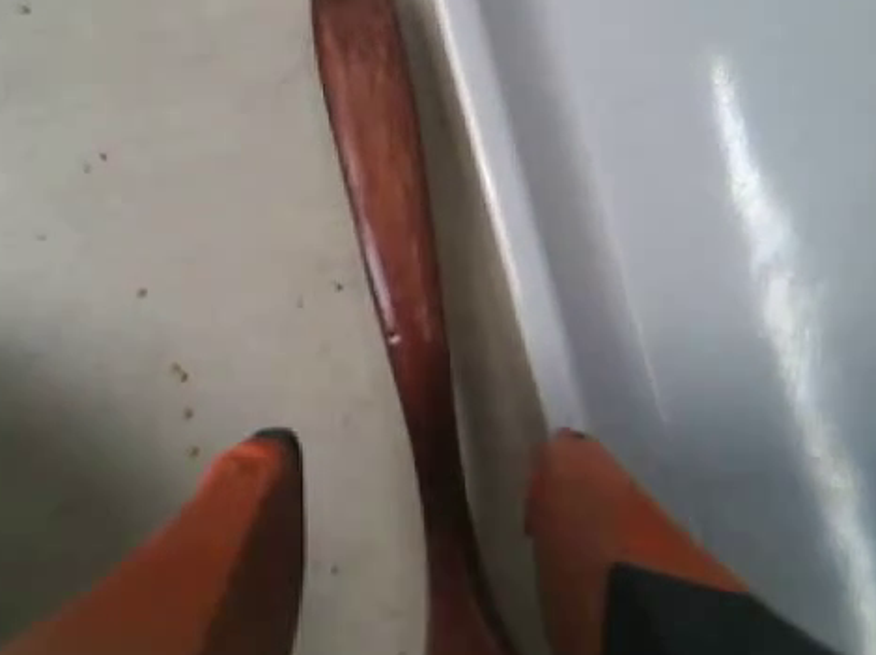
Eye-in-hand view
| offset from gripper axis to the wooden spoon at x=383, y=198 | Left: 0.7 cm / up: 2.8 cm. |
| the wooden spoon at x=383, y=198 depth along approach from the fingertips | 3.9 cm. |
